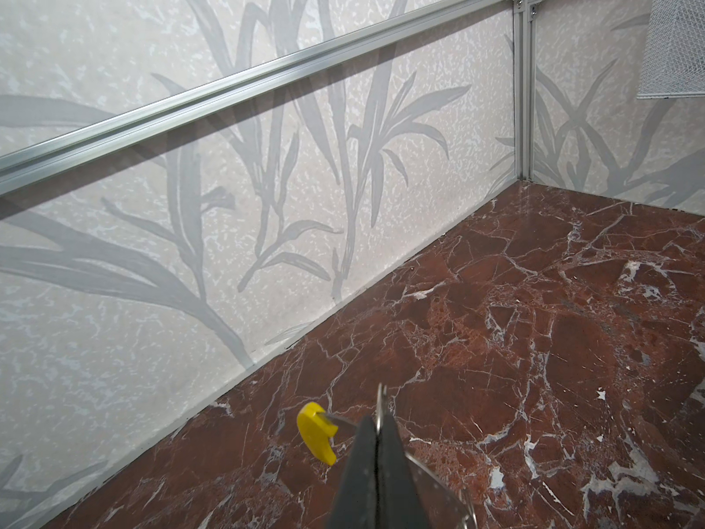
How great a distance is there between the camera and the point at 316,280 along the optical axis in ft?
1.976

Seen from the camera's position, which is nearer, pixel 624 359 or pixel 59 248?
pixel 624 359

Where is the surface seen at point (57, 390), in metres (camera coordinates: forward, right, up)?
(0.457, -0.412, -0.166)

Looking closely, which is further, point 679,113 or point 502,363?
point 679,113

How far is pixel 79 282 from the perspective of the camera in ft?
1.405

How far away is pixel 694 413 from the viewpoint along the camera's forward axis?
281mm

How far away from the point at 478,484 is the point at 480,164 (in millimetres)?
640

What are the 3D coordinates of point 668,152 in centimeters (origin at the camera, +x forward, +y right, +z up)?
(51.7, 61.0, 20.2)

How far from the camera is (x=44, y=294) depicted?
41.6 centimetres

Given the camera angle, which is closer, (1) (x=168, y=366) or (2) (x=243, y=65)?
(2) (x=243, y=65)

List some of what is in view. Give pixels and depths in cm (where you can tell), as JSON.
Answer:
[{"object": "keyring", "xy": [432, 481]}, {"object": "back wall", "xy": [185, 274], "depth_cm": 48.7}]

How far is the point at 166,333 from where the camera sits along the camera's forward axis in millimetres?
502

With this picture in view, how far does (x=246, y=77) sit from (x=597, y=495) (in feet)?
1.959

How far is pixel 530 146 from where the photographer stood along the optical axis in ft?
2.423

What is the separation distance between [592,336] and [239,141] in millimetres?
569

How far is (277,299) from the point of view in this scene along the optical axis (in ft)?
1.886

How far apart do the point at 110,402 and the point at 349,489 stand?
0.587 metres

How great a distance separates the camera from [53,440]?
0.475 m
